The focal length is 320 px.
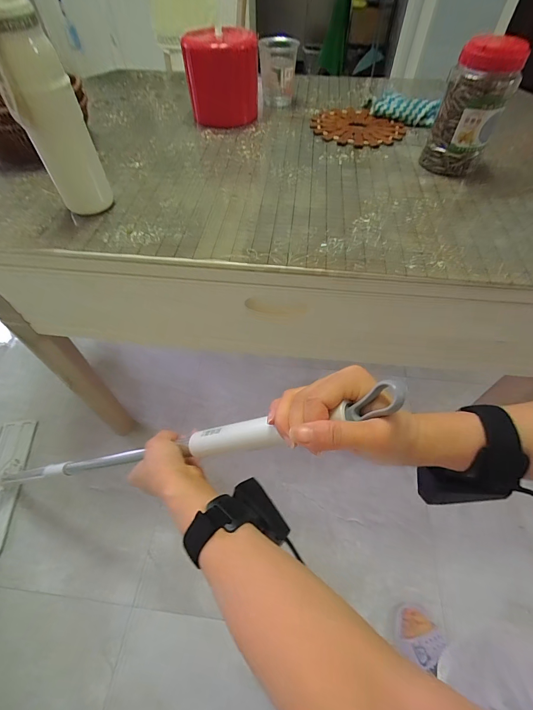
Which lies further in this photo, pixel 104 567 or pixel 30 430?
pixel 30 430

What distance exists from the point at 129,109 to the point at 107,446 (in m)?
0.97

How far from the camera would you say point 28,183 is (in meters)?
0.58

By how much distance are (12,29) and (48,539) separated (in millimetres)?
1133

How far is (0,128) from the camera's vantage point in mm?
561

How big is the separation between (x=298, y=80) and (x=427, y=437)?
996 mm

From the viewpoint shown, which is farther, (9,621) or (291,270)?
(9,621)

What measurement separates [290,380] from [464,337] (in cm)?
70.7

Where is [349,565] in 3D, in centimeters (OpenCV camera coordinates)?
(23.3, 59.3, 89.9)

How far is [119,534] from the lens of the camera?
0.94m

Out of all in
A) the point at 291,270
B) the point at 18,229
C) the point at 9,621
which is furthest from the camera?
the point at 9,621

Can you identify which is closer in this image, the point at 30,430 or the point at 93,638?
the point at 93,638

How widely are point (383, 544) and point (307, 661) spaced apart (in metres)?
0.90

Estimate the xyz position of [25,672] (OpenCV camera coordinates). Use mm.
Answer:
(-578, 763, 759)

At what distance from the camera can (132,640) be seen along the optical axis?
0.80 metres

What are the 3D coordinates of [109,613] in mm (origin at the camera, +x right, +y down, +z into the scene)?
(-411, 679, 833)

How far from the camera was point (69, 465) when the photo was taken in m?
0.61

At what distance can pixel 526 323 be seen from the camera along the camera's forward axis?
1.561ft

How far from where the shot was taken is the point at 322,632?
0.20 meters

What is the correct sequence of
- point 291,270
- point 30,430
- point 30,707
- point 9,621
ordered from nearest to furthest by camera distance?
point 291,270 < point 30,707 < point 9,621 < point 30,430

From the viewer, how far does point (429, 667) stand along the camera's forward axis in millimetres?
714

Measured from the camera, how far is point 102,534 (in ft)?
3.10

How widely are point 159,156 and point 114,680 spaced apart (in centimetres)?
118.1
